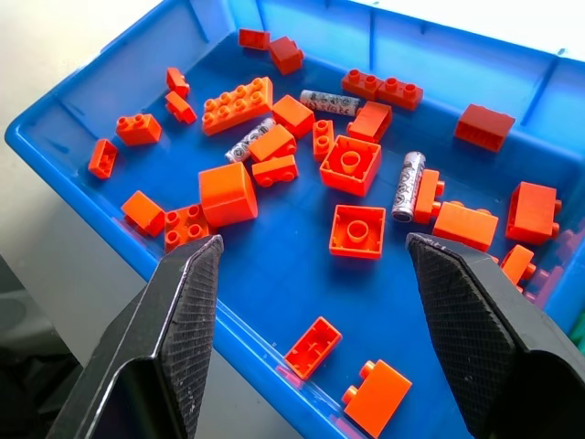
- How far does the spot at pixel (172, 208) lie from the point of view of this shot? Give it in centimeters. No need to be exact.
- 26 cm.
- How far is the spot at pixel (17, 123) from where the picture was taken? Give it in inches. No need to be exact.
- 10 in.
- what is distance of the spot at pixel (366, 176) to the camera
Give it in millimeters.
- 215 mm.
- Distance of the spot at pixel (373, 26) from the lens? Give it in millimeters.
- 244 mm.
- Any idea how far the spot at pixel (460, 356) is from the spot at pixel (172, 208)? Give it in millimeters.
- 228 mm.
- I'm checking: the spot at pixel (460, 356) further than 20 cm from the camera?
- No.
